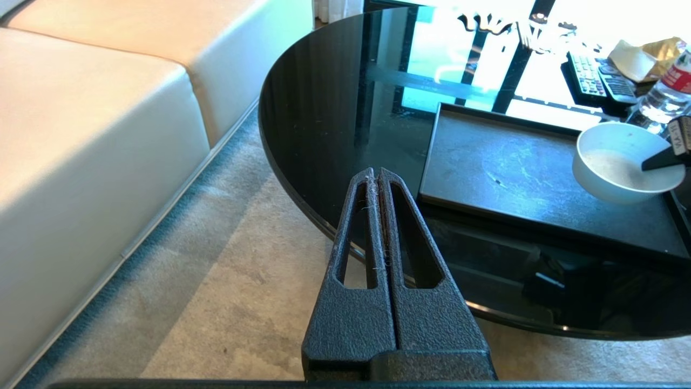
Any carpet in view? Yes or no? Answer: Yes.
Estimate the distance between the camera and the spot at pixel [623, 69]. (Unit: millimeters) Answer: 780
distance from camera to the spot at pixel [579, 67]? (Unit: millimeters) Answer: 760
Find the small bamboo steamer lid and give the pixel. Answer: Small bamboo steamer lid not visible.
